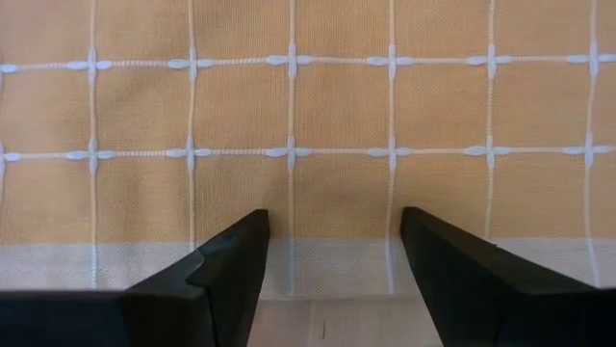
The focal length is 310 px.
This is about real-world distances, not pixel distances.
The segment joining the spot at pixel (606, 147) and the spot at pixel (332, 182) has a length of nine centimetres.
The segment joining the spot at pixel (354, 320) and the spot at pixel (495, 156) has a length of seven centimetres.
The distance from the camera to the spot at pixel (354, 320) is eleven centimetres.
